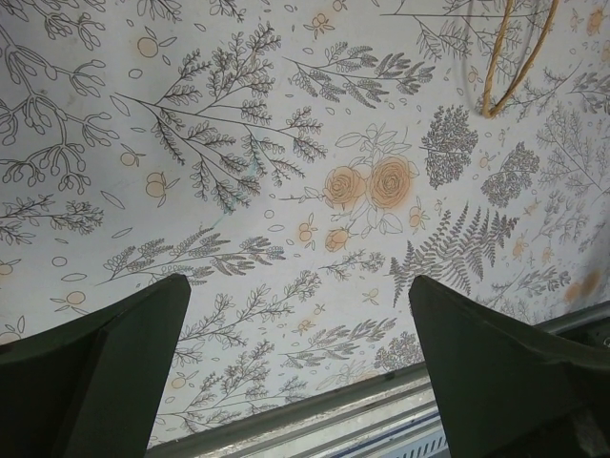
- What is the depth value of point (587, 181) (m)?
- Around 0.395 meters.
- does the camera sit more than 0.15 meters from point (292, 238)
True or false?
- True.
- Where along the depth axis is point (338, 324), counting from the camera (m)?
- Around 0.297 meters.
